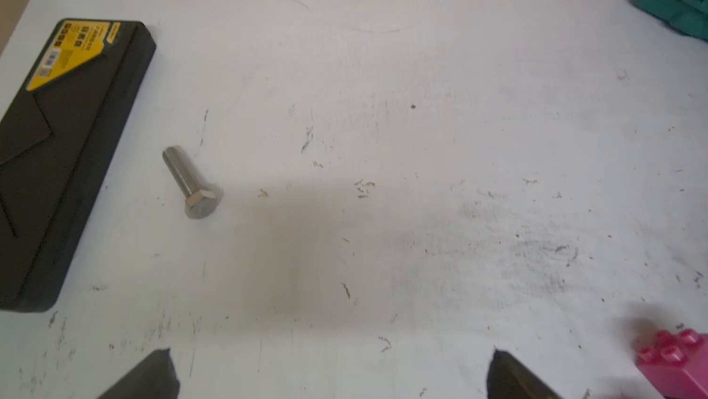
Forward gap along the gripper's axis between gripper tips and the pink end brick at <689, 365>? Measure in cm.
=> 5.6 centimeters
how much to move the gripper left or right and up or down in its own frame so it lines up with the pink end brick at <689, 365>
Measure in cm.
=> 20.7 centimeters right, 7.8 centimeters down
